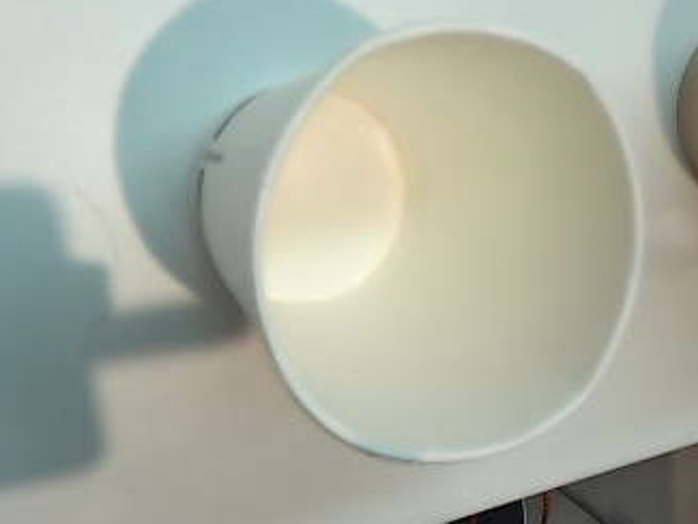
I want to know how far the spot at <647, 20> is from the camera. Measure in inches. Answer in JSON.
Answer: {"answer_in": 10.5}
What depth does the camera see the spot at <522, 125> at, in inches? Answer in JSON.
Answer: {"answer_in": 7.3}
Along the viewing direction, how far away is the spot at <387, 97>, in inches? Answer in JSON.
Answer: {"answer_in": 9.1}
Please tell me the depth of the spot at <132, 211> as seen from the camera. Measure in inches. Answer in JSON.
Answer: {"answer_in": 8.9}
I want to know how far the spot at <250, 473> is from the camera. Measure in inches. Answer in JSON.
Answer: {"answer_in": 9.8}
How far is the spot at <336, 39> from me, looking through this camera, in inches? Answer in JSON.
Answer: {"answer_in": 9.3}
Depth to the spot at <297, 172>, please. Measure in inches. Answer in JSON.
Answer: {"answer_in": 9.4}
